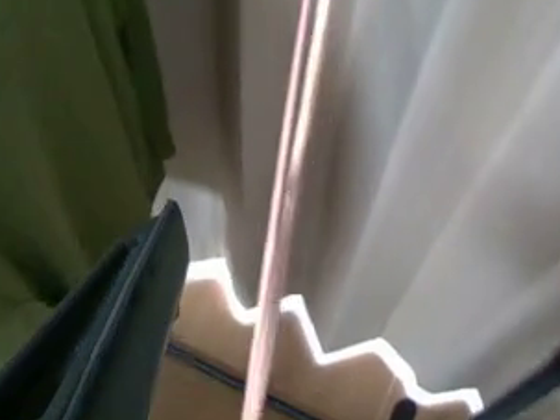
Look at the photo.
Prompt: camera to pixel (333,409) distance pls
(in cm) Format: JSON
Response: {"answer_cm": 106.2}

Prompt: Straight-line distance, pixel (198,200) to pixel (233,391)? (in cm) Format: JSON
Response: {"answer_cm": 34.3}

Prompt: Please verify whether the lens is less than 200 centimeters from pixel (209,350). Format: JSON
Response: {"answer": true}

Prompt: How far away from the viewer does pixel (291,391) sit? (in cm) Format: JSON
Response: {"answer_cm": 107.1}

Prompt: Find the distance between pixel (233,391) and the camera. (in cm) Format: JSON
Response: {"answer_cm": 106.6}

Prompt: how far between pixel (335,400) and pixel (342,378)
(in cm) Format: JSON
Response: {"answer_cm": 4.3}

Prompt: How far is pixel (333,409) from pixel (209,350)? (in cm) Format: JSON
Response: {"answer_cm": 25.5}

